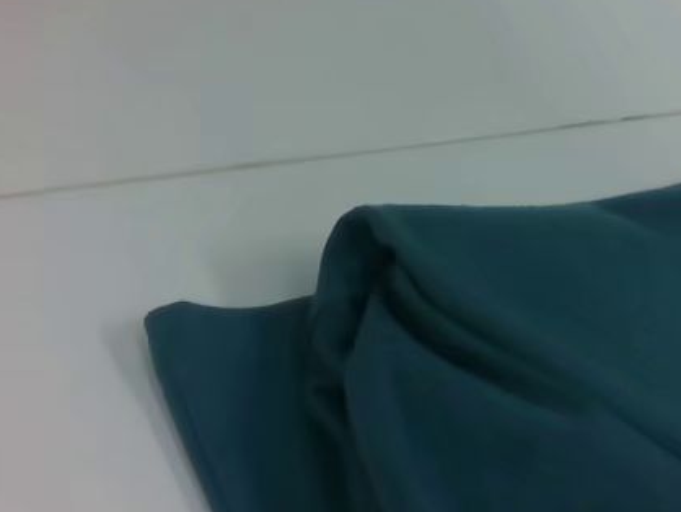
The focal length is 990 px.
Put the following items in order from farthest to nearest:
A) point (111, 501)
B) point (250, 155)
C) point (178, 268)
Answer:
point (250, 155) → point (178, 268) → point (111, 501)

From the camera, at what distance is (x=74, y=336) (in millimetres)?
283

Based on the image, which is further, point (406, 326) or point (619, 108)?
point (619, 108)

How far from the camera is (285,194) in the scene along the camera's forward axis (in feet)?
1.136

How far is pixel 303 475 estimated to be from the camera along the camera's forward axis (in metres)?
0.257

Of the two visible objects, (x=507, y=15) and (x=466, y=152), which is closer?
(x=466, y=152)

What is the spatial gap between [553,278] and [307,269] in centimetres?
7.8

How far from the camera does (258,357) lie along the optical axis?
28.1 cm

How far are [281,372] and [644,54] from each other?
279 mm

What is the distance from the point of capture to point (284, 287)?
0.313 meters

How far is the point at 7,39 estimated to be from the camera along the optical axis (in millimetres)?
384

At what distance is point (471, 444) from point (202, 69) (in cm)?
20.7

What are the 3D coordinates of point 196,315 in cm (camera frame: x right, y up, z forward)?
(-4.1, -1.7, 28.4)

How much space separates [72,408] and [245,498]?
5.4 cm

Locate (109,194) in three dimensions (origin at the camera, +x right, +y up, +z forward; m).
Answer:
(-0.076, 0.020, 0.330)

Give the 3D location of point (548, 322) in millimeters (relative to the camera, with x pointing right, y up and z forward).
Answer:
(61, -19, 291)

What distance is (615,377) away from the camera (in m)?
0.287

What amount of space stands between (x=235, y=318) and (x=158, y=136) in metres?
0.098

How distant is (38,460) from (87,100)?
0.157 metres

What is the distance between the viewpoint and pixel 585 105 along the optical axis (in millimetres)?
426

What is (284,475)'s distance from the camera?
0.256m

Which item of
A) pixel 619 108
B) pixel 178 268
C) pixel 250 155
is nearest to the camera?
pixel 178 268

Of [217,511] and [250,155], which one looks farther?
[250,155]
